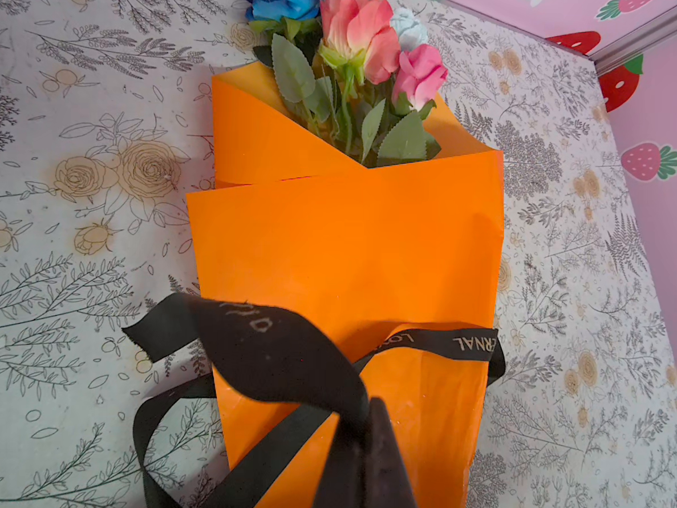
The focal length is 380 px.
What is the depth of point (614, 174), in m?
0.655
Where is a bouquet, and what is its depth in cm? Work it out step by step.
Position in the image: (360, 71)
Edge pixels: (281, 98), (418, 20)
Span in pixels = √((418 - 281)² + (98 - 20)²) = 158 px
Actual span ≈ 14.5 cm
Depth = focal length · actual span / span in pixels = 380 · 14.5 / 158 = 34.9 cm
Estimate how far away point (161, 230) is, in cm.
27.3
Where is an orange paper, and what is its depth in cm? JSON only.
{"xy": [341, 242], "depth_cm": 30.4}
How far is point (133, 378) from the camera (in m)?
0.244
